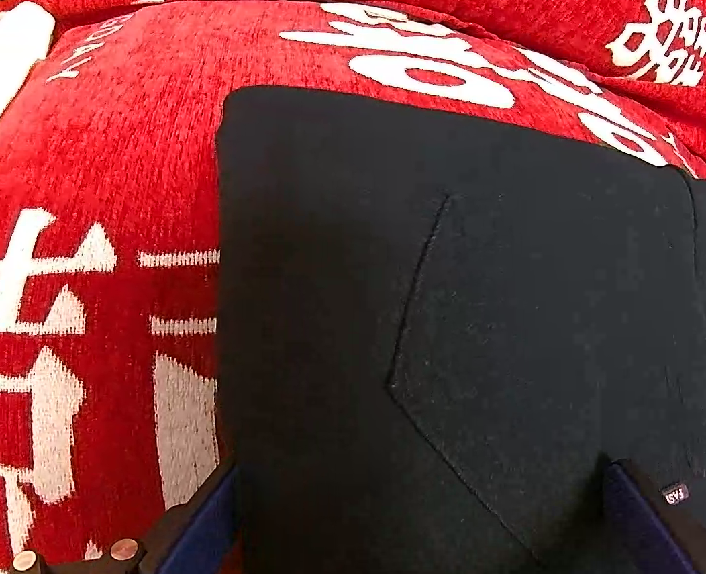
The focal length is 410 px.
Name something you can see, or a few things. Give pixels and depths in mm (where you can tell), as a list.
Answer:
- black pants (478,353)
- red blanket (88,232): 140 mm

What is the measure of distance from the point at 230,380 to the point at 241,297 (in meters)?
0.021

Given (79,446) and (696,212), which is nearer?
(79,446)

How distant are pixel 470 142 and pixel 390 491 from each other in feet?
0.345

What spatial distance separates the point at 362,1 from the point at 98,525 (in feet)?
1.391

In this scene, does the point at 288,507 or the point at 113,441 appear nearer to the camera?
the point at 288,507

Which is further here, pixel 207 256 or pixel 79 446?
pixel 207 256

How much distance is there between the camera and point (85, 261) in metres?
0.134

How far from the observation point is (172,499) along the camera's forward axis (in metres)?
0.103

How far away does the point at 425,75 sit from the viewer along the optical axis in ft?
0.843

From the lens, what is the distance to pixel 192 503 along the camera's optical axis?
0.083 meters

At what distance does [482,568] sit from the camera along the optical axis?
8.1 cm

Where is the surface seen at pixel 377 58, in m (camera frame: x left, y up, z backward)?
(-0.011, 0.162, -0.260)

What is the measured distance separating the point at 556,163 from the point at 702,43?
0.497 m

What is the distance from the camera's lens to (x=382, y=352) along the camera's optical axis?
3.60 inches

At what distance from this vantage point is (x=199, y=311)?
13.4 cm

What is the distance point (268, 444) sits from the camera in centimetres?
9.1

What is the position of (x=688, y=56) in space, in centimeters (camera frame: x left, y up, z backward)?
(-39.5, 31.6, -33.2)
